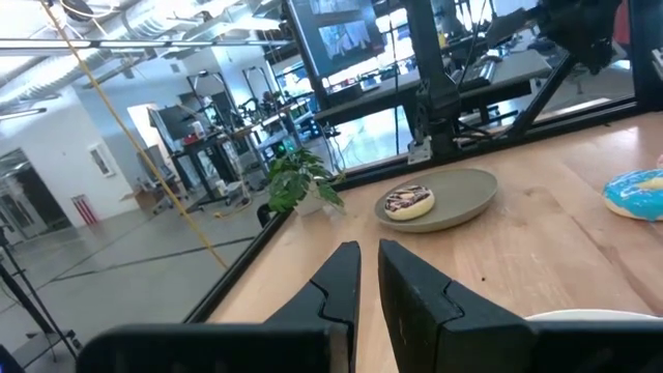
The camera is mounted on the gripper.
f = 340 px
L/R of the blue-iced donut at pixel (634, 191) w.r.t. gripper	Right
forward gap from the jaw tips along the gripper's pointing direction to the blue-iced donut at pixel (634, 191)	0.241 meters
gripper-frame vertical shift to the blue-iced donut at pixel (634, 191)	0.068 meters down
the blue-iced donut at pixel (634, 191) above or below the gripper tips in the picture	Above
